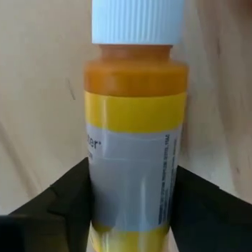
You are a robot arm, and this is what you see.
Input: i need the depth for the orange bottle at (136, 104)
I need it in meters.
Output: Around 0.066 meters
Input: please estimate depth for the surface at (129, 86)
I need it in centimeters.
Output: Around 6.4 centimeters
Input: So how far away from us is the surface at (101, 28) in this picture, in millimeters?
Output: Around 65 millimeters
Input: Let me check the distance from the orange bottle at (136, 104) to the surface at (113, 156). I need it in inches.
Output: Around 0.7 inches
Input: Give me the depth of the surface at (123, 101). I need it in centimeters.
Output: Around 6.6 centimeters
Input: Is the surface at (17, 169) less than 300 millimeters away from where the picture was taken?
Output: Yes
